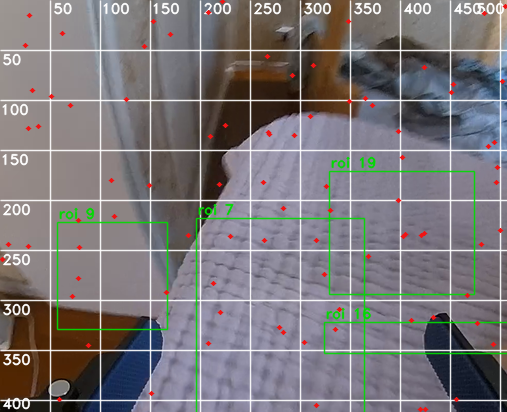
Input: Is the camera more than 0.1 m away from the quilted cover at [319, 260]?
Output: yes
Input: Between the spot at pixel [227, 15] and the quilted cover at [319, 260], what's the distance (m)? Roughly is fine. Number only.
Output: 2.06
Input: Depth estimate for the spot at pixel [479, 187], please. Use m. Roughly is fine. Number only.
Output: 0.24
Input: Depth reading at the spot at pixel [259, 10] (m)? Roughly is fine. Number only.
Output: 1.97
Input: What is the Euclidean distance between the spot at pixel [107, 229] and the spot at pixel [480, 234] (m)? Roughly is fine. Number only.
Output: 0.68
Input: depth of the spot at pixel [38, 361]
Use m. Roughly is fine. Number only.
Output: 0.84
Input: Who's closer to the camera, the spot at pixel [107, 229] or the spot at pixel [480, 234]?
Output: spot at pixel [480, 234]
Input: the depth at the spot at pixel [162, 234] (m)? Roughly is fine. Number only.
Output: 0.80
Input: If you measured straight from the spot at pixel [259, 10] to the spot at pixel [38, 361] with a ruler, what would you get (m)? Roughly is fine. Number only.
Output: 2.36
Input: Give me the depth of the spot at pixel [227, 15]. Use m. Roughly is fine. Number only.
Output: 1.80
